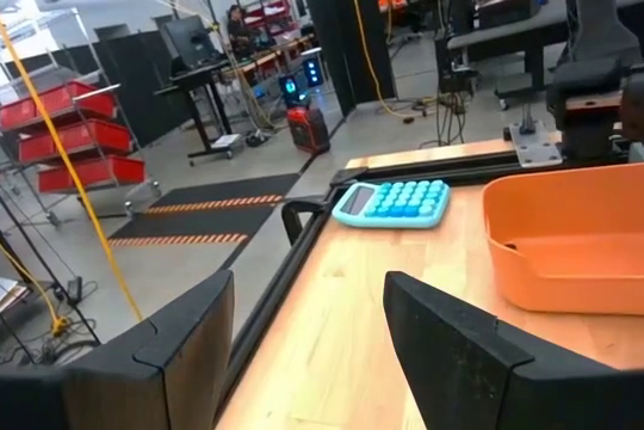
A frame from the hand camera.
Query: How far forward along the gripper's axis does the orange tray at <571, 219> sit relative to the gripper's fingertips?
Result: Roughly 0.288 metres ahead of the tips.
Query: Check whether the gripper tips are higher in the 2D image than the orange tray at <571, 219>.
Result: No.
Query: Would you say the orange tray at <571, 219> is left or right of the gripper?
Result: It's right for the orange tray at <571, 219>.
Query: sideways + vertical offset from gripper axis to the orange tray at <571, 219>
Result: It's 0.297 metres right and 0.084 metres down.
